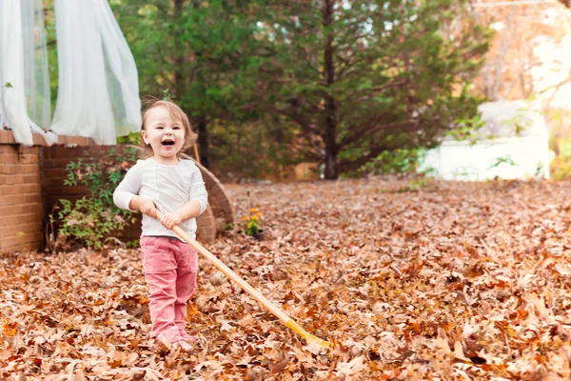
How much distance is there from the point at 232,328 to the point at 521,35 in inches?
985

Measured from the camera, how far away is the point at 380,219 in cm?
816

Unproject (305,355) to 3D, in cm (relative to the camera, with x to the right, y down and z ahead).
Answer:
(9, 71, 305)

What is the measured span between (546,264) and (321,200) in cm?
642

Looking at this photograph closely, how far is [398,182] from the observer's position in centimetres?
1523

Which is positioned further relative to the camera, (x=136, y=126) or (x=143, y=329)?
(x=136, y=126)

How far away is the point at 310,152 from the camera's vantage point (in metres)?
17.2

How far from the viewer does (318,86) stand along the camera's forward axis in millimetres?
14859

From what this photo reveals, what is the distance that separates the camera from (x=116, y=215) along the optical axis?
21.2 ft

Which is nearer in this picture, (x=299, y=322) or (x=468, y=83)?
(x=299, y=322)

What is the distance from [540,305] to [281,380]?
1.46 m

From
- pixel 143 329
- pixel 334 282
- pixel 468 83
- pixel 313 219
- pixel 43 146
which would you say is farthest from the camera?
pixel 468 83

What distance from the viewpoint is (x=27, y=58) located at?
696 cm

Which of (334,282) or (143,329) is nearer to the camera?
(143,329)

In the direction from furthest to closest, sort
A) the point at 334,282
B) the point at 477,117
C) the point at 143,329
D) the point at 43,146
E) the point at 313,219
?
the point at 477,117, the point at 313,219, the point at 43,146, the point at 334,282, the point at 143,329

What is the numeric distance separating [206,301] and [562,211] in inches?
207

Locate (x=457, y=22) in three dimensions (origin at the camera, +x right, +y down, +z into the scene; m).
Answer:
(5.72, -5.59, 23.70)

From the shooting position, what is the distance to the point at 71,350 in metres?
3.36

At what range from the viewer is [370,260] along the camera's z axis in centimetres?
529

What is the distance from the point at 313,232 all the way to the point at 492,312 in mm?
3725

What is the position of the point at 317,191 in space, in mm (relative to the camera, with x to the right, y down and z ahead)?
(582, 26, 12984)

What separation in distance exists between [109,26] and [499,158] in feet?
24.6

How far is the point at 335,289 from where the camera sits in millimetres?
4430
